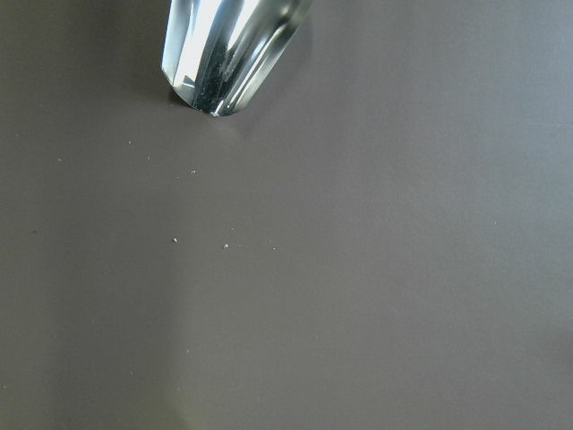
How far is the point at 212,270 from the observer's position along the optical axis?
326 mm

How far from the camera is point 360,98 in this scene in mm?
332

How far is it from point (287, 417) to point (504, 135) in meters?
0.289

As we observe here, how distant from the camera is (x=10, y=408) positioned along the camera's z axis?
31.6cm

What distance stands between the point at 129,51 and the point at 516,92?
313 mm

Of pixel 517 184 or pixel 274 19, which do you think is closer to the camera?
pixel 274 19

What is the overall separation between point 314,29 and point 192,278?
219 millimetres

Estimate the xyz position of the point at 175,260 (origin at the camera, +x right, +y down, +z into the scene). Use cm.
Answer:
(-8.8, 3.6, 32.4)

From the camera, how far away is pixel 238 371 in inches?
12.90

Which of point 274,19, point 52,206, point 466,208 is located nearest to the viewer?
point 274,19

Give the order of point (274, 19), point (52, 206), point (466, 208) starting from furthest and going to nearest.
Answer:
point (466, 208)
point (52, 206)
point (274, 19)

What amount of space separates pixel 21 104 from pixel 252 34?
7.25 inches

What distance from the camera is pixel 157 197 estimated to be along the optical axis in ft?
1.058

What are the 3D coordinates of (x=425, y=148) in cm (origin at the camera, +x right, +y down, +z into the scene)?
(11.2, -5.3, 33.6)

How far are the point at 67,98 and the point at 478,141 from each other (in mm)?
327

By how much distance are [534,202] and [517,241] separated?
35mm

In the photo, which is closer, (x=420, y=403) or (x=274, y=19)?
(x=274, y=19)

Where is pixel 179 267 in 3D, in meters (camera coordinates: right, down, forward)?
(-0.085, 0.042, 0.324)

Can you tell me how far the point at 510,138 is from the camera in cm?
34.0

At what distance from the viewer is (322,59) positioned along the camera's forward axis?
32.9cm

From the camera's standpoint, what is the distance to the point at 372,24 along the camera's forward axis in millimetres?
331

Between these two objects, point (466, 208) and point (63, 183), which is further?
point (466, 208)

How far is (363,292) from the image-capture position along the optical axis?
0.334 m
